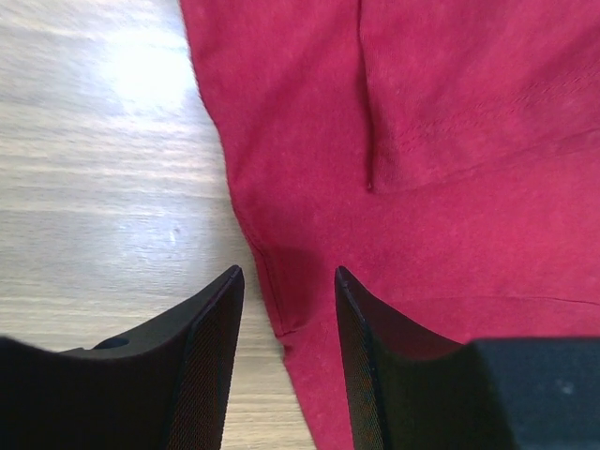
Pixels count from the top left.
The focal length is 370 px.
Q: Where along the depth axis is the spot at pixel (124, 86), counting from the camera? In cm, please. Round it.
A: 14 centimetres
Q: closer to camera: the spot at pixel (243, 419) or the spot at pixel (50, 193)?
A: the spot at pixel (50, 193)
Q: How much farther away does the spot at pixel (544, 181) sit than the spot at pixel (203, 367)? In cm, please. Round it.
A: 7 centimetres
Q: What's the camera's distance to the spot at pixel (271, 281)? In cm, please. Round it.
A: 17 centimetres
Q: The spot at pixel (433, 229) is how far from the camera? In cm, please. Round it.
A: 17 centimetres
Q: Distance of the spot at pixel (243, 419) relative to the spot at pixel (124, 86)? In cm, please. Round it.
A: 17 centimetres
